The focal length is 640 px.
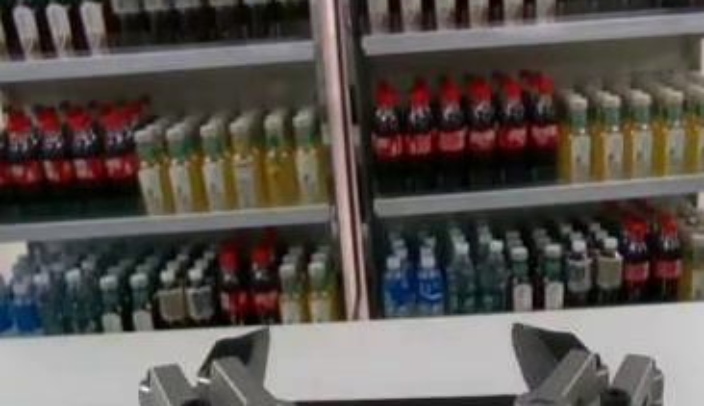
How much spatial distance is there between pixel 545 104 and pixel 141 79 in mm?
1053

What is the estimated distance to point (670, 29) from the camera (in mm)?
1359

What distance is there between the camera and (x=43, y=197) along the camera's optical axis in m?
1.553

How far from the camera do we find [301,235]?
5.599ft

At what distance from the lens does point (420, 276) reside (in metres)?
1.481

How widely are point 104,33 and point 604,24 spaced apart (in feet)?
3.588

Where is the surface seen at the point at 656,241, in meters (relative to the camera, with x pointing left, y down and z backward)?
(-0.720, 0.090, -1.442)

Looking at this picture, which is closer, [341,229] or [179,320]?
[341,229]

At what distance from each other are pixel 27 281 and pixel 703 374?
1.597 m

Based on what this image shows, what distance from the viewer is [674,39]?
1.685 meters

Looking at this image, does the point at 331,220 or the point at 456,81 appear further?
the point at 456,81

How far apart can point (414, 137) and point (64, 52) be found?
801 mm

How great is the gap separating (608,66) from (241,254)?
3.596 ft

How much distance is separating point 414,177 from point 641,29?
59.1cm

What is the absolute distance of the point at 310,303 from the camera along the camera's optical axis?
1.526 metres

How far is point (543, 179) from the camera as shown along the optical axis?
1.459 m

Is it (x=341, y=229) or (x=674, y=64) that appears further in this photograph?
(x=674, y=64)

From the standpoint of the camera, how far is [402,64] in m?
1.689

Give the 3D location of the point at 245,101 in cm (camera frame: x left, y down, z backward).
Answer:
(28.3, -27.1, -177.4)

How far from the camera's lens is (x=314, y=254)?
1.595 meters

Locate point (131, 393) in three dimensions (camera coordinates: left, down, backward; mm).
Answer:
(188, 164, -554)
